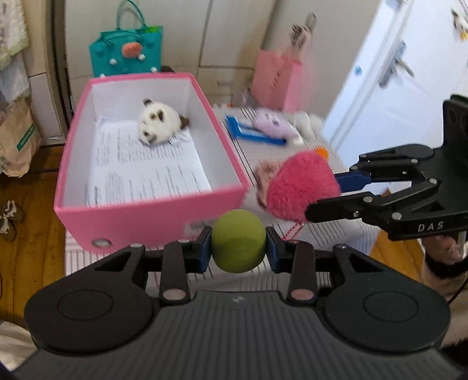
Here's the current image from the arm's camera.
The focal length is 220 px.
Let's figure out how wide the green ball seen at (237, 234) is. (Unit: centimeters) The green ball seen at (237, 234): about 3.4 cm.
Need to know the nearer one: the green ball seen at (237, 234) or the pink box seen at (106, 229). The green ball is closer to the camera.
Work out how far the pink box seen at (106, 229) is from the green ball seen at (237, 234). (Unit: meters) Roughly 0.148 m.
